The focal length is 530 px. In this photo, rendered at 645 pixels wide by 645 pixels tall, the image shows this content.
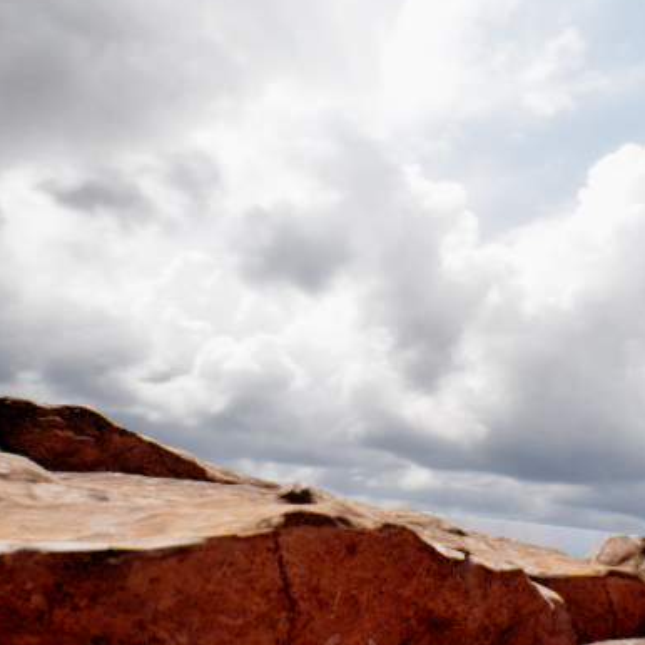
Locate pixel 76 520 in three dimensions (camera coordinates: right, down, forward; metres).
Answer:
(-7.40, 6.17, 17.47)

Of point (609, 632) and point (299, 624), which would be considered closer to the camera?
point (299, 624)

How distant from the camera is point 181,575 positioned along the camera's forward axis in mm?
12017

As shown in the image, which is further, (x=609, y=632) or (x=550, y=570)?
(x=550, y=570)

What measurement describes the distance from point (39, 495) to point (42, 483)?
4.96 ft

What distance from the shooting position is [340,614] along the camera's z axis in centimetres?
1433

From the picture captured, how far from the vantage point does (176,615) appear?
11887 millimetres

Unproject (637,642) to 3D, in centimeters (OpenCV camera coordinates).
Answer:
(1564, 1589, 2454)

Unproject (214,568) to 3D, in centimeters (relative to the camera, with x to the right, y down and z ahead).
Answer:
(-234, 566, 1252)

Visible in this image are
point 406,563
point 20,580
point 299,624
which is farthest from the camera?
point 406,563

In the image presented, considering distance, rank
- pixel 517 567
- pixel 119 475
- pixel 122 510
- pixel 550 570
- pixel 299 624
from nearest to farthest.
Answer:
1. pixel 299 624
2. pixel 122 510
3. pixel 517 567
4. pixel 550 570
5. pixel 119 475

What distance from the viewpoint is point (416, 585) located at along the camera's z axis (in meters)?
16.6

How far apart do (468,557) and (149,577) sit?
12541mm

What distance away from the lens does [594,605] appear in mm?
33679

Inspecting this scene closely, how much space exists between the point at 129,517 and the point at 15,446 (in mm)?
45068

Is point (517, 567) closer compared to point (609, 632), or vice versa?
point (517, 567)

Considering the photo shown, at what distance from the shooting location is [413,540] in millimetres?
16800

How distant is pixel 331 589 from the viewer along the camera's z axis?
14249 millimetres

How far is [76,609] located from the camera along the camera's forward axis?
11.2m

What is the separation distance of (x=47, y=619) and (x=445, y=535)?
42.7 metres

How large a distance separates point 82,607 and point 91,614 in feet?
0.73

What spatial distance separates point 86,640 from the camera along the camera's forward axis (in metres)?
11.3

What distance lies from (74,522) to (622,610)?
3509 cm
